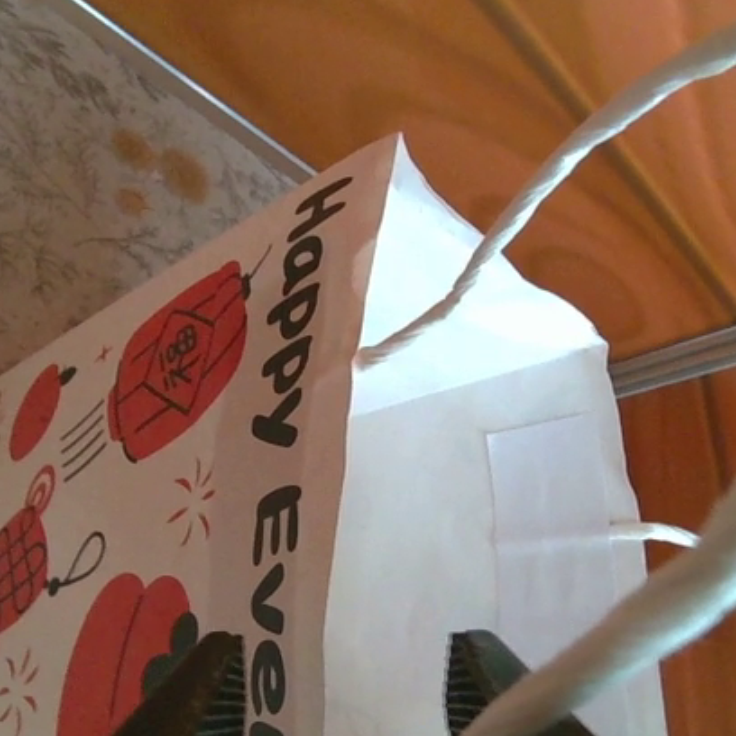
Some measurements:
1. With columns numbered from the left edge, is the column shift that would bring the paper bag near 184,471 to the centre negative or positive? Format: JSON
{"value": "positive"}
2. Should a planner that only sees the left half of the picture be able to grasp the red lantern drawing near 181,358? Format: JSON
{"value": "yes"}
